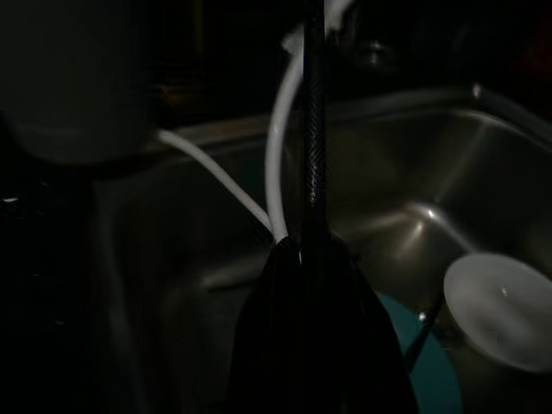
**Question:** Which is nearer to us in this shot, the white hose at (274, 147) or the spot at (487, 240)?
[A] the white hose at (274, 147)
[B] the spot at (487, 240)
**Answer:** A

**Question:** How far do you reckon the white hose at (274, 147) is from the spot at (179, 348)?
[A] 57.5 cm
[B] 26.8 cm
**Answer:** B

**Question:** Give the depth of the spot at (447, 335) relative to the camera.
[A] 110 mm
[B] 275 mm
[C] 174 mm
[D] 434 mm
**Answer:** D

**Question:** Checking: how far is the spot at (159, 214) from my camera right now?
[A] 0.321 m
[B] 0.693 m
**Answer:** A

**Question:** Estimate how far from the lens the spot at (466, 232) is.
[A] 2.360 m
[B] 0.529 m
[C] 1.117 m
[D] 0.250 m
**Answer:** B

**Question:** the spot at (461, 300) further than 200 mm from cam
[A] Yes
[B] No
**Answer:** A

